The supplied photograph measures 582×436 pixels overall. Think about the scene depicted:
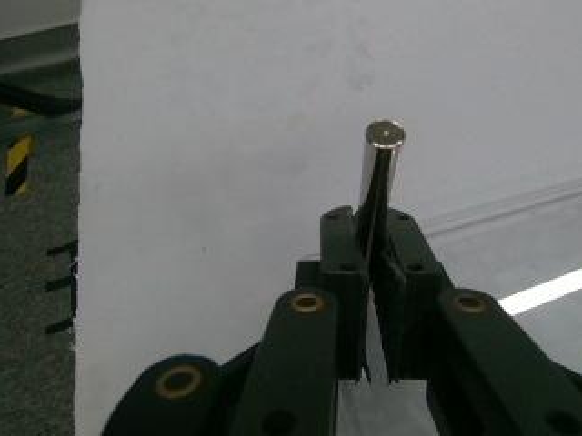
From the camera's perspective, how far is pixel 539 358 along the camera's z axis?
5.5 centimetres

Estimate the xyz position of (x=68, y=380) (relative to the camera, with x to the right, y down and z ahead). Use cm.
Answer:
(-42.2, 31.0, 78.4)

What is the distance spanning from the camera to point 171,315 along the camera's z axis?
0.420ft

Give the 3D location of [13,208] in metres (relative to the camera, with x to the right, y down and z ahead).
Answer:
(-0.675, -0.025, 1.020)

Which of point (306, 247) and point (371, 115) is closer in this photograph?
point (306, 247)

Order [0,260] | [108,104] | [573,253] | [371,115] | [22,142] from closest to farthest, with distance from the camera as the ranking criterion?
[573,253] < [371,115] < [108,104] < [0,260] < [22,142]

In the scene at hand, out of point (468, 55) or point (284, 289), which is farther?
point (468, 55)

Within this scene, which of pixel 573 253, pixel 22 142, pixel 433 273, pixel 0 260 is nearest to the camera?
pixel 433 273

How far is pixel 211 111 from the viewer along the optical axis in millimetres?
175

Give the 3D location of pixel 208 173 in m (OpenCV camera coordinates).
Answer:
(-0.032, -0.017, 0.157)

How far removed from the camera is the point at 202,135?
16.8 cm

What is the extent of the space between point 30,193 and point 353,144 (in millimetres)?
1110

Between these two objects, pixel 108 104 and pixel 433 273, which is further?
pixel 108 104

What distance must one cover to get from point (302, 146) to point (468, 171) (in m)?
0.07

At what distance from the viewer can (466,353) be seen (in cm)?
5.8

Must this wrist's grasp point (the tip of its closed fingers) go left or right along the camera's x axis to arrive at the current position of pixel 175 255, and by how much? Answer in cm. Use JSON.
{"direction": "left", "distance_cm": 5.9}

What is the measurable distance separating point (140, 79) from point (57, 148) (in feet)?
3.54

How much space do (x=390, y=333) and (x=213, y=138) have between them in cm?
11.4

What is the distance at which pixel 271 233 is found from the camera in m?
0.14

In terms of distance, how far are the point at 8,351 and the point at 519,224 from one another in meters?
0.99

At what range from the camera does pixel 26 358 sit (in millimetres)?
819

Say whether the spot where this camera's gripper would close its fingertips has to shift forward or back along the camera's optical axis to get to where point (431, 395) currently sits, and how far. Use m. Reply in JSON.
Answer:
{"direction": "back", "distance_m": 0.037}

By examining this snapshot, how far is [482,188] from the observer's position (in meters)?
0.14

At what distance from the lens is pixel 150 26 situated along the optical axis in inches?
8.46

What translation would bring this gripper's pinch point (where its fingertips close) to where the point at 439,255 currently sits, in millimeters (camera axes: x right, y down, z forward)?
(30, 5, 15)

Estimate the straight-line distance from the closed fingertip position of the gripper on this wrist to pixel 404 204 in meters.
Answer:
0.04
